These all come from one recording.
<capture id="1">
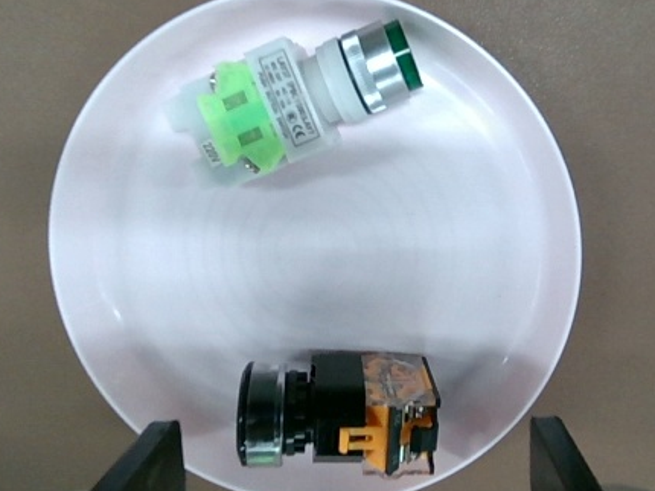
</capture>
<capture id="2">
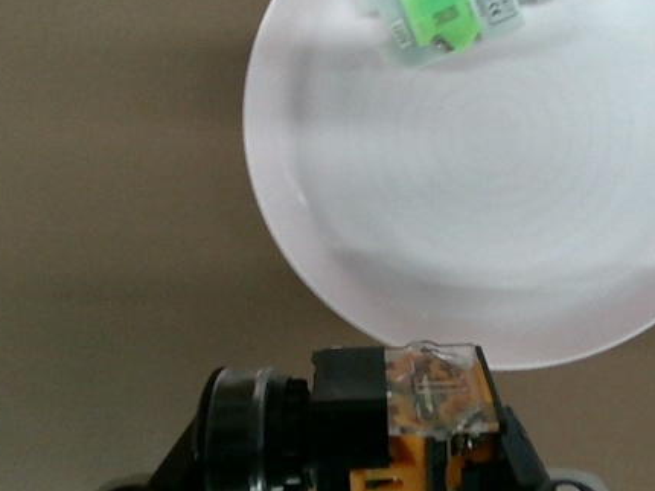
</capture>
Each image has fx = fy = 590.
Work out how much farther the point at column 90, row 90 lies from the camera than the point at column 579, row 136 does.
48mm.
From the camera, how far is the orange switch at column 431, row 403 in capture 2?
131mm.
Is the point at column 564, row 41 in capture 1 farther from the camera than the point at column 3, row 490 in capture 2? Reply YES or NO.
NO.
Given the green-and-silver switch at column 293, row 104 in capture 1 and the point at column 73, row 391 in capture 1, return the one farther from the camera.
The point at column 73, row 391 in capture 1.
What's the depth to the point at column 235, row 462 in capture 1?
234mm.
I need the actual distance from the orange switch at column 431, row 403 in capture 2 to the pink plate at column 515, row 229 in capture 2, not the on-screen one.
117mm.
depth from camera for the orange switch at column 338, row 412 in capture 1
199mm.
